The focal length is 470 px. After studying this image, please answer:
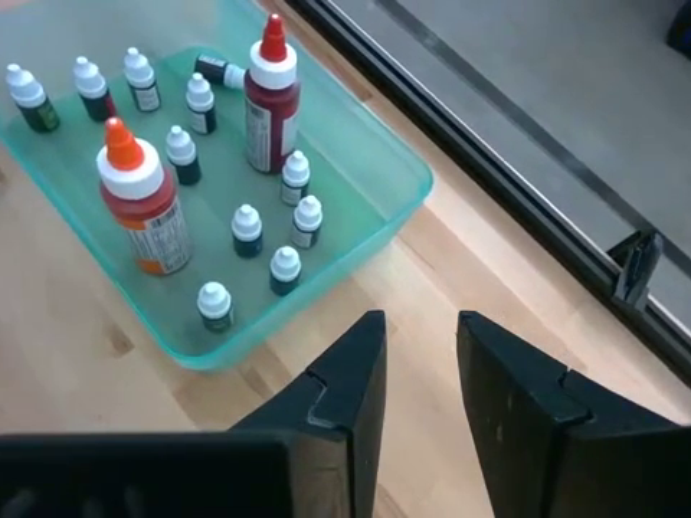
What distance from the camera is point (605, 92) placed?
6.033ft

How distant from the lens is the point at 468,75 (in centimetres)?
175.5

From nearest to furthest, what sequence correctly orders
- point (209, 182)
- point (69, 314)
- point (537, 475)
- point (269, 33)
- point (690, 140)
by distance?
point (537, 475)
point (269, 33)
point (69, 314)
point (209, 182)
point (690, 140)

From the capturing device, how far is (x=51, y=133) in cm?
34.5

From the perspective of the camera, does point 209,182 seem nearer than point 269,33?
No

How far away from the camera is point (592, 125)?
5.692 feet

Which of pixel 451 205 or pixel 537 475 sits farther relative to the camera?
pixel 451 205

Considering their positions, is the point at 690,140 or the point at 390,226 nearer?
the point at 390,226

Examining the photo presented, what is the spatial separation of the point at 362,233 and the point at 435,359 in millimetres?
103

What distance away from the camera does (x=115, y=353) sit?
0.284 meters

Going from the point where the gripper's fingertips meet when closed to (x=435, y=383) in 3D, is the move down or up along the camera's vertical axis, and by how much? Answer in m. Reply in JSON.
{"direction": "down", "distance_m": 0.062}

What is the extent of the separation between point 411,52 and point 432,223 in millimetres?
1605

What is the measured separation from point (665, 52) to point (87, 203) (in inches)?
100.85

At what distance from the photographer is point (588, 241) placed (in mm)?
349

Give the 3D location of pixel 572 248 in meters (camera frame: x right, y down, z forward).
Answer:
(0.175, -0.008, 0.347)

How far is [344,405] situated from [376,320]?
0.037m

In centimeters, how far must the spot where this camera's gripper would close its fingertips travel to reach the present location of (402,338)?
20.7

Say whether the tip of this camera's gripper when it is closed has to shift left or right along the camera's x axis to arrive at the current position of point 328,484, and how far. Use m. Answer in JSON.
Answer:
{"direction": "left", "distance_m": 0.022}

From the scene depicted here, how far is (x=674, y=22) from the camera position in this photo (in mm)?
2049

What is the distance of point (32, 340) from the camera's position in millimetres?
281

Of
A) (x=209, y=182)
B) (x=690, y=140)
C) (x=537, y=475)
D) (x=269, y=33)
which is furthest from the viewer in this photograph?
(x=690, y=140)

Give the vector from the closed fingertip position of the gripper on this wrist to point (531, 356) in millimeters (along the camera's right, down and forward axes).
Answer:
(12, -1, -28)

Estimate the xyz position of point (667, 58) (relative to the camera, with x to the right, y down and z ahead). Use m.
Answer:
(1.480, -0.926, 2.016)

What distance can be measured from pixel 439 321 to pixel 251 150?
180 mm

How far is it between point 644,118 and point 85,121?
2.075 m

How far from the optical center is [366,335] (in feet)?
0.299

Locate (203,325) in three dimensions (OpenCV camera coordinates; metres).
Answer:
(-0.087, 0.041, 0.298)
